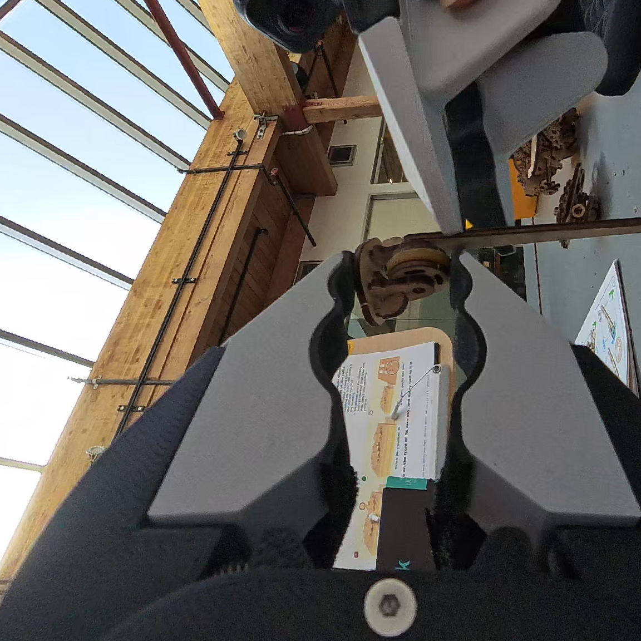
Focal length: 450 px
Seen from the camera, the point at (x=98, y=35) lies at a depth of 503 centimeters.
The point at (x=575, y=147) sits 33 centimeters from the camera.
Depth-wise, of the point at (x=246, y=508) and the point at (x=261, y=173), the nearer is the point at (x=246, y=508).
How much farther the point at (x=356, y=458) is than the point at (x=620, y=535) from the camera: 57 centimeters.
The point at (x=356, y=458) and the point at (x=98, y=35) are 587 centimeters apart.
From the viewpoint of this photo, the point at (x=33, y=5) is 475 centimeters away.
